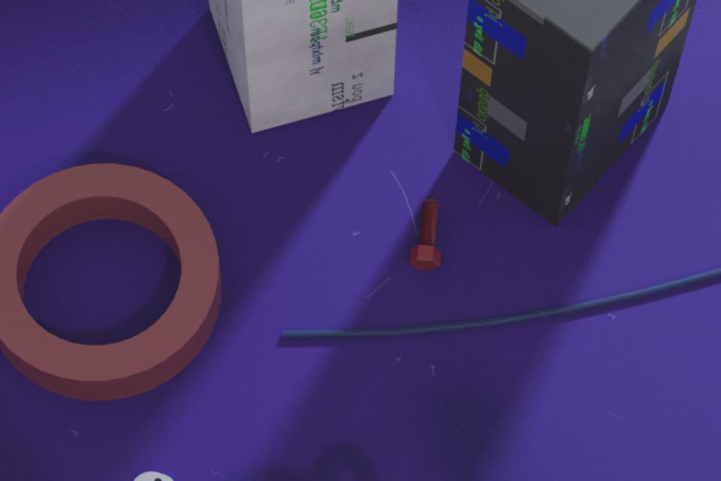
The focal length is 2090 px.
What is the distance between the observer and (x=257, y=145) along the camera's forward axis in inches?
40.01

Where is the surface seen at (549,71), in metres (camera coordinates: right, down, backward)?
(0.080, -0.072, -0.889)

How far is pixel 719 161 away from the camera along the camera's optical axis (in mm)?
1014

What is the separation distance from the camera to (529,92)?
915 millimetres

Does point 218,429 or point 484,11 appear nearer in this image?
point 484,11

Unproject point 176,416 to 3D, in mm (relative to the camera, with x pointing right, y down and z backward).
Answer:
(-84, 81, -954)

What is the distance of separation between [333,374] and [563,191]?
0.136 metres

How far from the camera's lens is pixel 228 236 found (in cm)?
99.5

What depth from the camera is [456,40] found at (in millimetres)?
1043

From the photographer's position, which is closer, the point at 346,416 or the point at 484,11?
the point at 484,11

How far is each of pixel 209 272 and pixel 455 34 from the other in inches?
7.35

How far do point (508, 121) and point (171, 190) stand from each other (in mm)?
161

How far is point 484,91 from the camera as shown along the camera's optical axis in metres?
0.945

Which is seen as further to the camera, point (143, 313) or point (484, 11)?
point (143, 313)

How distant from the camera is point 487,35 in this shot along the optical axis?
90.4 centimetres

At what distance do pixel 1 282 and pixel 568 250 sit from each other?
266 mm

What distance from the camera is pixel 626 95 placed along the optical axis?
37.28 inches
